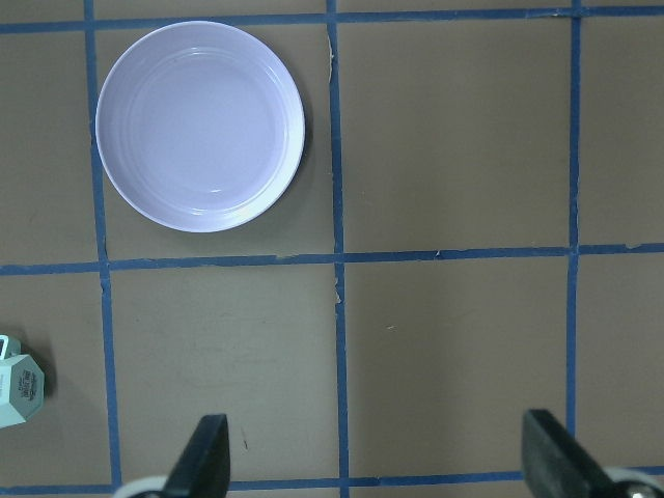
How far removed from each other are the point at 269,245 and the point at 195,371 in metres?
0.156

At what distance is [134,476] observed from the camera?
51.6 cm

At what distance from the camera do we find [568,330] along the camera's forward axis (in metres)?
0.508

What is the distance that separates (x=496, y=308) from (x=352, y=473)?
0.235 meters

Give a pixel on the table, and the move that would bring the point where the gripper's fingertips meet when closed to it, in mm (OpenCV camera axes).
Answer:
[379,457], offset (34, 166, 355)

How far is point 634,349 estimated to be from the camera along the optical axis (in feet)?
1.673

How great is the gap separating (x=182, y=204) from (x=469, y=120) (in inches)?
12.07

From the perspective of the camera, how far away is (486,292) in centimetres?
50.4

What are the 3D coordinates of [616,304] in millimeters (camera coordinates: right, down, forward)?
(296, 60, 506)

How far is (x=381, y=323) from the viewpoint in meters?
0.506

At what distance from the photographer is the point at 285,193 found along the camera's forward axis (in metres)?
0.496

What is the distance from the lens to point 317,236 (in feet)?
1.641

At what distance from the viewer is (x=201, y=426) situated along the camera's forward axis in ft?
0.455

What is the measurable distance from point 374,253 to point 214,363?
0.673 ft

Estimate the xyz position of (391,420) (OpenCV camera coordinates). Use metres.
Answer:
(0.059, 0.185, 0.513)
